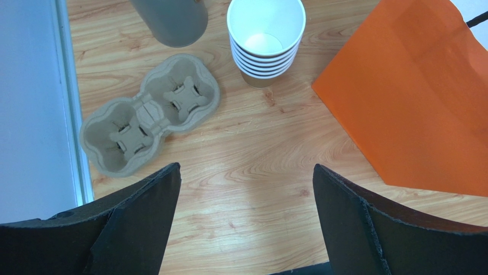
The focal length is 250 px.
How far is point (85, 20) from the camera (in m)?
0.440
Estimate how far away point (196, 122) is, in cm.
35.9
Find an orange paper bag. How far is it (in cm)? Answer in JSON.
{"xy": [400, 86], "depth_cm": 24.1}
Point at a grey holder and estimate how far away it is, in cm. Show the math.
Pixel: (126, 130)
Edges: (90, 159), (210, 72)
Size in the image = sqrt((210 - 90)^2 + (159 - 72)^2) = 148 px
True size ≈ 21.2 cm
Distance from the camera = focal length * true size / size in the image = 250 * 21.2 / 148 = 35.8 cm
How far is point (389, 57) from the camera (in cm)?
23.0
